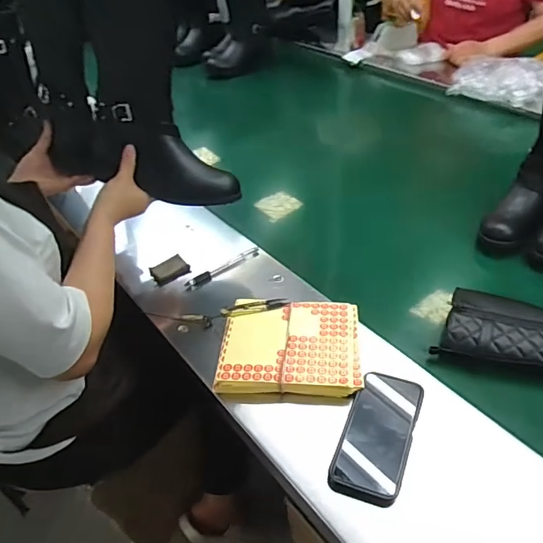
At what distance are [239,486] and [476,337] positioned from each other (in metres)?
0.790

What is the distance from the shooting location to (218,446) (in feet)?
3.630

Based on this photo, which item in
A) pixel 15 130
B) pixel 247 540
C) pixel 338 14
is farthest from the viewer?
pixel 338 14

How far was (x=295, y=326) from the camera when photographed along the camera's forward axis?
0.641 metres

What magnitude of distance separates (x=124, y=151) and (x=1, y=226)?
0.938 feet

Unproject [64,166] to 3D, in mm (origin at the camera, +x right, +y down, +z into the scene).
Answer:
(-355, -172, 825)

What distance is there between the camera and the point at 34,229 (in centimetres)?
60.8

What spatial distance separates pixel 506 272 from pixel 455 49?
959 millimetres

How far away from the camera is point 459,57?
1.484m

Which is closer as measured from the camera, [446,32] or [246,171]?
[446,32]

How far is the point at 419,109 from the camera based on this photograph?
60.22 inches

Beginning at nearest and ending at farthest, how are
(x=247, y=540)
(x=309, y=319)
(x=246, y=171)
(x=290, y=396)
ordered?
(x=290, y=396) → (x=309, y=319) → (x=247, y=540) → (x=246, y=171)

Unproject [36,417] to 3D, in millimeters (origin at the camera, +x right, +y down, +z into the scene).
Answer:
(-332, 208, 619)

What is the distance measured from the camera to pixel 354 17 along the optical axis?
5.418 feet

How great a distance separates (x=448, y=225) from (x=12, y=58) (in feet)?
4.108

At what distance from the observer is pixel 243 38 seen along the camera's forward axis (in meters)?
1.733

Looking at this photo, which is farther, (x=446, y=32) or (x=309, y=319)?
(x=446, y=32)

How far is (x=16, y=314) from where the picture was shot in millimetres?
506

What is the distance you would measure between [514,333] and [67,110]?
2.587ft

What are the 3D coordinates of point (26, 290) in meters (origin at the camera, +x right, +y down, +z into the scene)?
(-0.279, 0.026, 0.525)

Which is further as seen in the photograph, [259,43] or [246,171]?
[246,171]

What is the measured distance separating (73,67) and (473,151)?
1091mm

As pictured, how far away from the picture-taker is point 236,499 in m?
1.113
